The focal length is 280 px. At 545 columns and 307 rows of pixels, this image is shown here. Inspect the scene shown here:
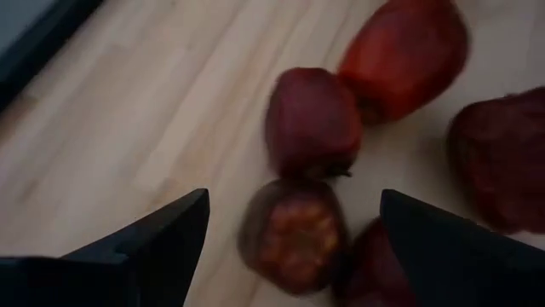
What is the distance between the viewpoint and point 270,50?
25.2 cm

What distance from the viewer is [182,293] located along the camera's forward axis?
0.084 meters

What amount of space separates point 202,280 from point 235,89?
152mm

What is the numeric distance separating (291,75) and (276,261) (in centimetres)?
11.4

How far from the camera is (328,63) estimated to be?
0.806ft

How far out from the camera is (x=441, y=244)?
0.074m

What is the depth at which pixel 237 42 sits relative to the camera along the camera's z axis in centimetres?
25.6

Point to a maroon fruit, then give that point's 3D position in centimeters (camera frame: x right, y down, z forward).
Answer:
(293, 234), at (0.9, 3.7, 12.9)

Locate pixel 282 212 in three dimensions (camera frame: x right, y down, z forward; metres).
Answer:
(0.004, 0.027, 0.132)

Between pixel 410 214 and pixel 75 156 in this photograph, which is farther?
pixel 75 156

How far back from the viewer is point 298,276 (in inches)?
4.97

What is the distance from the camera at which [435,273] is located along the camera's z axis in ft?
0.253

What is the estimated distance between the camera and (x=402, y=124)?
0.732 feet

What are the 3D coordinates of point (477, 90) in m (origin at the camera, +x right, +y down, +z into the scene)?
(0.172, -0.055, 0.232)

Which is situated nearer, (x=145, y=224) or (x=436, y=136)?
(x=145, y=224)

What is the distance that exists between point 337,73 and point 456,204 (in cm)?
12.9

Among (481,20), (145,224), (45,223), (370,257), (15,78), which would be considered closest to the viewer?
(145,224)

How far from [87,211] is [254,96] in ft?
0.512
